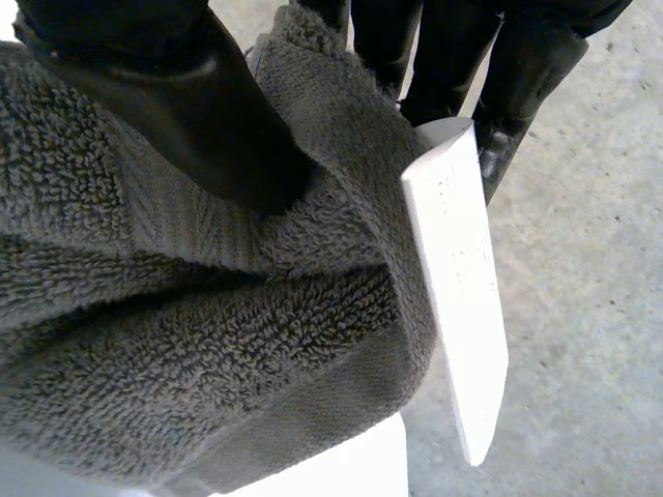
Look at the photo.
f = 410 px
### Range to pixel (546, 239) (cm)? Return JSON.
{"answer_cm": 63.6}

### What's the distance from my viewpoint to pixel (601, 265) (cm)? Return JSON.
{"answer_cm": 63.1}

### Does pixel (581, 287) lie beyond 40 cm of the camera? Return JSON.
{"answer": true}

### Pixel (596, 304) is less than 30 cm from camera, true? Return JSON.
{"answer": false}

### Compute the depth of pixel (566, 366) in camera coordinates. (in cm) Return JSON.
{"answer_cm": 66.4}

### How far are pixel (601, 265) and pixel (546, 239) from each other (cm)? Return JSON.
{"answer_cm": 9.4}

